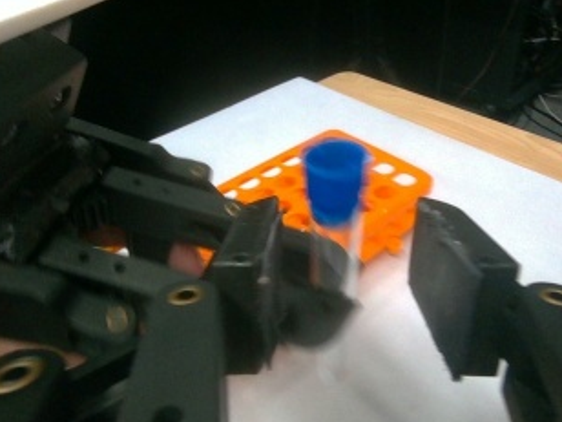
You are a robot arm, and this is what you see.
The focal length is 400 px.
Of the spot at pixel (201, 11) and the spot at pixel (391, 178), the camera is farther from the spot at pixel (201, 11).
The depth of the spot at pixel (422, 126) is 454 millimeters.
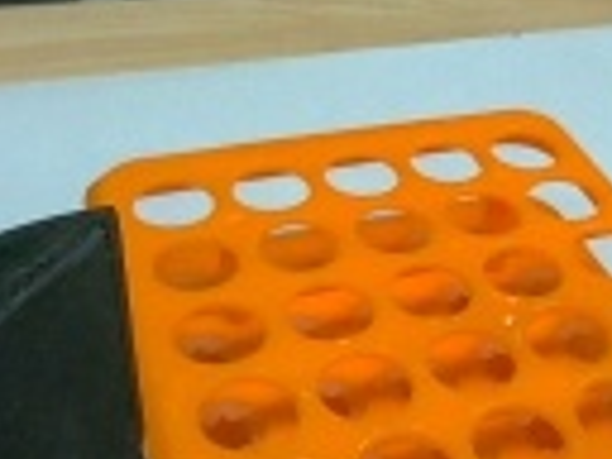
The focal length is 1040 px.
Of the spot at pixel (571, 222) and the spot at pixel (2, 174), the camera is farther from the spot at pixel (2, 174).
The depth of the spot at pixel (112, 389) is 89 millimeters.
